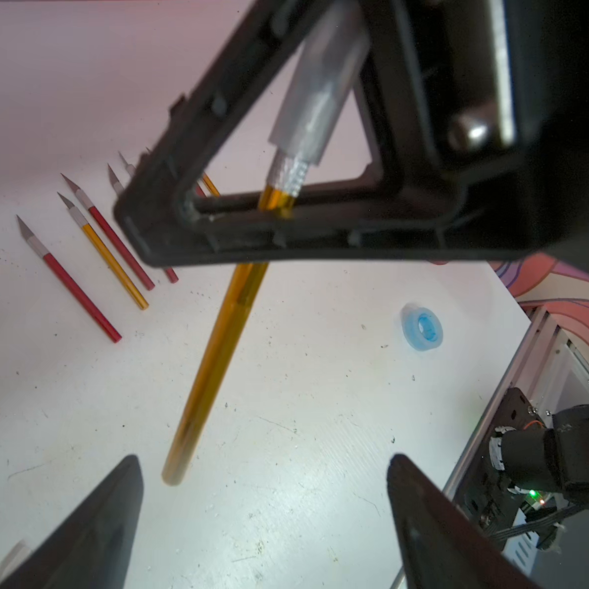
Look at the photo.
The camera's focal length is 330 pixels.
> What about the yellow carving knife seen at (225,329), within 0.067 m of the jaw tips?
yes
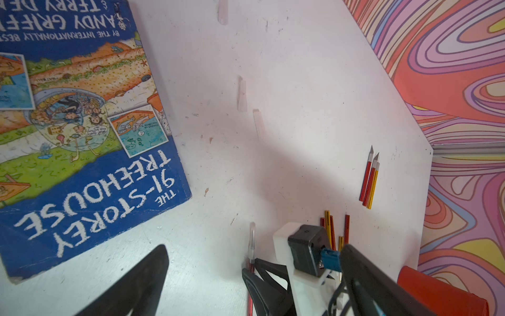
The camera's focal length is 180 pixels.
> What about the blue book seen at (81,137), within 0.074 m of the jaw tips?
no
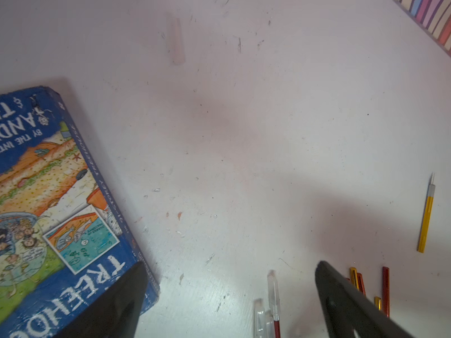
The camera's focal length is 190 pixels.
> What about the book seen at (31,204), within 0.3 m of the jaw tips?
yes
